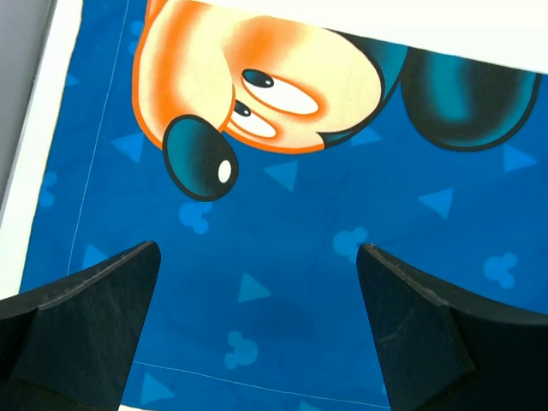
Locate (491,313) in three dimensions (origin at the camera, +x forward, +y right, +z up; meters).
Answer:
(0.070, 0.047, -0.022)

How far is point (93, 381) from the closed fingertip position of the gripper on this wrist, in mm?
78

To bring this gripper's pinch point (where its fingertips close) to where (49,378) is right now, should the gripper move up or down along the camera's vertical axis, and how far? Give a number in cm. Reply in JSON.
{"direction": "down", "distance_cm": 2.2}

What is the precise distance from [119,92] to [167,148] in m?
0.076

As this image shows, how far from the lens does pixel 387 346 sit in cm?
11.2

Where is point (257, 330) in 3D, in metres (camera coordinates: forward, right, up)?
(0.325, -0.013, -0.116)

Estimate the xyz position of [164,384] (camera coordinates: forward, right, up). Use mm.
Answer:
(324, -103, -169)

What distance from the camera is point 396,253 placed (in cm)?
33.0

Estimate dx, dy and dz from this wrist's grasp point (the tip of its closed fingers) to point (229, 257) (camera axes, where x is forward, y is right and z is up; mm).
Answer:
(179, -35, -29)

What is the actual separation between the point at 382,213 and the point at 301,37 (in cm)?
19.9

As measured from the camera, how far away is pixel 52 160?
33.2cm

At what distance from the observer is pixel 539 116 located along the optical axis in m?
0.343

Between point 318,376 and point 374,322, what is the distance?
23.2 centimetres

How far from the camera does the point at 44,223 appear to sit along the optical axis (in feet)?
1.081

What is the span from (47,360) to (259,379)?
28.3cm

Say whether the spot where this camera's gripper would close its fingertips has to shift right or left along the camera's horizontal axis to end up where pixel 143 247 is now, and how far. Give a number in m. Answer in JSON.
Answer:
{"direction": "left", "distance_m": 0.046}

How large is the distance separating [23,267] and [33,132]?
0.136 metres

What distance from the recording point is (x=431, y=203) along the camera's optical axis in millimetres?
334

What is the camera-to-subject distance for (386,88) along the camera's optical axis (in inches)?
13.45

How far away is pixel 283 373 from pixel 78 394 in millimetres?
268

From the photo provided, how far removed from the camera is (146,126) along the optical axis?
1.095ft

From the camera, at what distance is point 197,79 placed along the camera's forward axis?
13.28 inches
